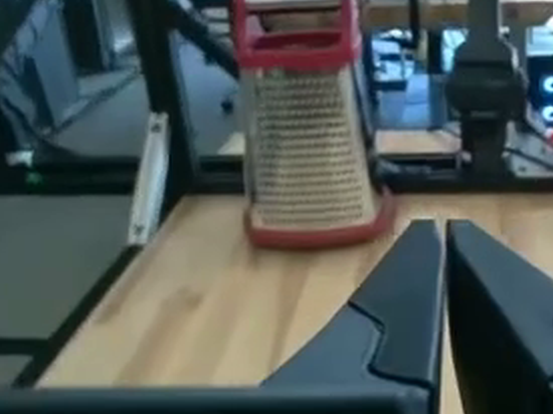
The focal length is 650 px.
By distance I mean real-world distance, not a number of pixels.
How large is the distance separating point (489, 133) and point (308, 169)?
21.8 cm

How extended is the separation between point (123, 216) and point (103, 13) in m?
3.219

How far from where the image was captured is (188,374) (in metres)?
0.545

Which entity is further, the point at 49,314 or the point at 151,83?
the point at 151,83

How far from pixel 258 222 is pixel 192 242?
3.35 inches

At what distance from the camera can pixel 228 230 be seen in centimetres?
73.4

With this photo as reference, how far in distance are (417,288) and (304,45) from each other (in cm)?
55.0

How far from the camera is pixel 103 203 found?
848 millimetres

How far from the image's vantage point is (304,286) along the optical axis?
2.041ft

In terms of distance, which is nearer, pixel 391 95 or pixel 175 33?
pixel 175 33

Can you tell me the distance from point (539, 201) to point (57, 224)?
1.826 ft

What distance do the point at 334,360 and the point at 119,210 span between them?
0.791 m

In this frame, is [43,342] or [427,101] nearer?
[43,342]

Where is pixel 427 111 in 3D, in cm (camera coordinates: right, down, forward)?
(65.5, -41.4, 276.9)

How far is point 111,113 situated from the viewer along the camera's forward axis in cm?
347.4

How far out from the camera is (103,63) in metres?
3.837

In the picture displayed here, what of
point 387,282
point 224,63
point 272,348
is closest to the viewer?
point 387,282

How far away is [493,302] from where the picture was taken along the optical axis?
0.251ft

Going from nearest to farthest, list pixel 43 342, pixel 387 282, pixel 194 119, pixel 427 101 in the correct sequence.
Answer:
pixel 387 282
pixel 43 342
pixel 194 119
pixel 427 101

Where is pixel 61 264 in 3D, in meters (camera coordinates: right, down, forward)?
(-0.218, 0.057, 0.735)

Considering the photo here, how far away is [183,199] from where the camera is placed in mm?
813

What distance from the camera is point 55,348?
1.970 feet

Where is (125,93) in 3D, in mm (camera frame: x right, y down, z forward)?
(-812, -633, 3750)
